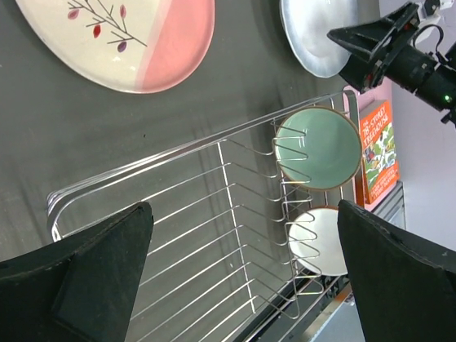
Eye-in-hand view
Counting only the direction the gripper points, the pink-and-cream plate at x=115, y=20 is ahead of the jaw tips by 23 cm.
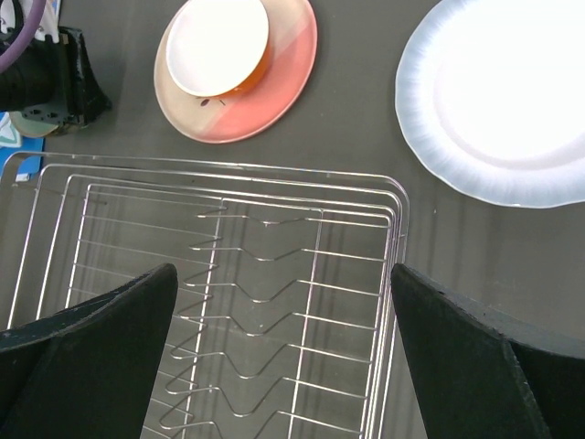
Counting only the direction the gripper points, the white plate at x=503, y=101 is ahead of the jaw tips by 20 cm.
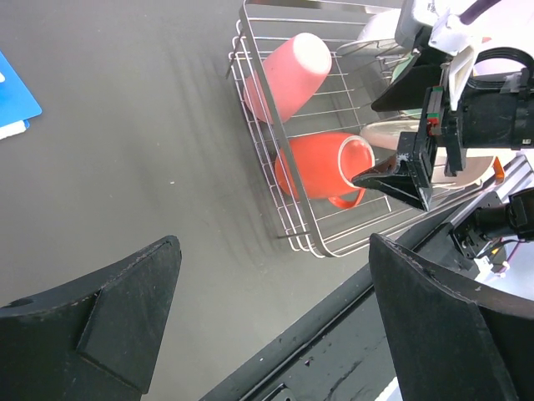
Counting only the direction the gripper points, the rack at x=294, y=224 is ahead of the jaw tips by 19 cm.
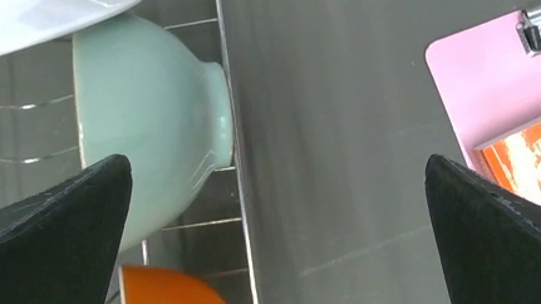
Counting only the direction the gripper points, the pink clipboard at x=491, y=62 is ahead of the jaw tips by 13 cm.
